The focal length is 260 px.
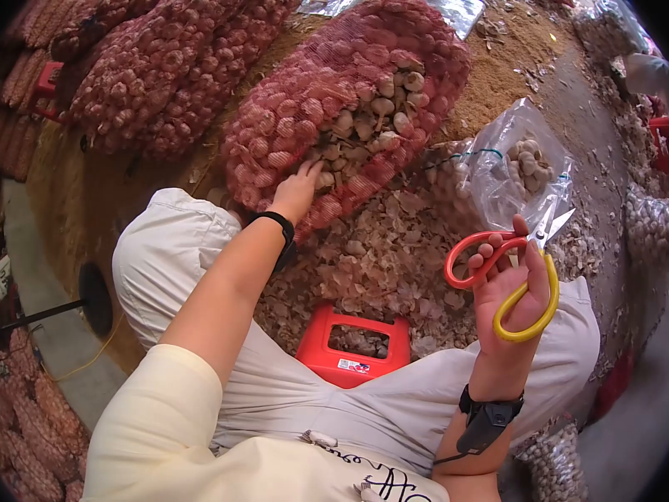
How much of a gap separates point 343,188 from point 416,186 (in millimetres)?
218

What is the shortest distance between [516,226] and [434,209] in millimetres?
455

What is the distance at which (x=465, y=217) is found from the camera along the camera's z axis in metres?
0.550

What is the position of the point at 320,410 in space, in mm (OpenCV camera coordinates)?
(-19, 228, 320)

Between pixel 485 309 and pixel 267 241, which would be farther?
pixel 267 241

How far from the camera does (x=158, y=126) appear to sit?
1.929 ft

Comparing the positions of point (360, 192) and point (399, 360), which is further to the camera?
point (360, 192)

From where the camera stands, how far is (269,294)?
2.543 ft

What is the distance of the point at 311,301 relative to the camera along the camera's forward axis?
0.759 metres

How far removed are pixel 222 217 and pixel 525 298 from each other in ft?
1.832

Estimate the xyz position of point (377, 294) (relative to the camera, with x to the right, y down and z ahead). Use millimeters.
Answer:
(120, 122, 712)

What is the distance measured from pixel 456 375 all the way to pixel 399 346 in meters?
0.265

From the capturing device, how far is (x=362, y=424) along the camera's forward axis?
0.981 feet

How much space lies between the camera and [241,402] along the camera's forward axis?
32.1 cm

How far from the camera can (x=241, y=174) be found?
1.790ft

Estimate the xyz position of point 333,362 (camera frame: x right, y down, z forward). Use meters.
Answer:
(-0.001, 0.214, 0.463)

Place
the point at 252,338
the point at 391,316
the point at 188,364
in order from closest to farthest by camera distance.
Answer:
the point at 188,364 → the point at 252,338 → the point at 391,316

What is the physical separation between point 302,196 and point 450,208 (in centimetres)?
35.8

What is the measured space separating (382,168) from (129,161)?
34.38 inches

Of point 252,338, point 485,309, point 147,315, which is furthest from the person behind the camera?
point 252,338

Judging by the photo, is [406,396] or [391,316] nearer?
[406,396]

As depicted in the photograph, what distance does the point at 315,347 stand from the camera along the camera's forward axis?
515 millimetres

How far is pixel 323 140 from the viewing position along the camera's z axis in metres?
0.573
